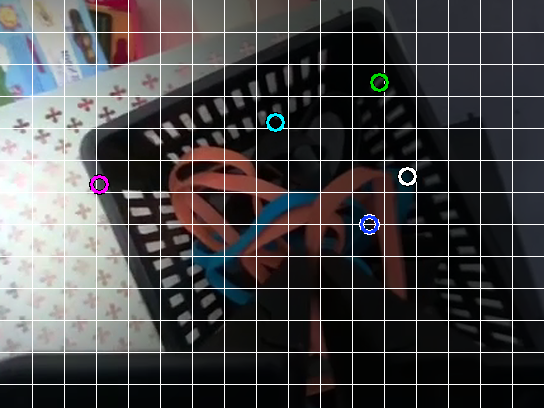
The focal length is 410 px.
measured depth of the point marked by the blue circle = 0.14 m
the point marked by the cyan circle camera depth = 0.17 m
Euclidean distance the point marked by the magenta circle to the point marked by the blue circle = 0.09 m
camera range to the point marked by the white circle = 0.15 m
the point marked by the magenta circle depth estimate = 0.13 m
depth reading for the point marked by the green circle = 0.15 m
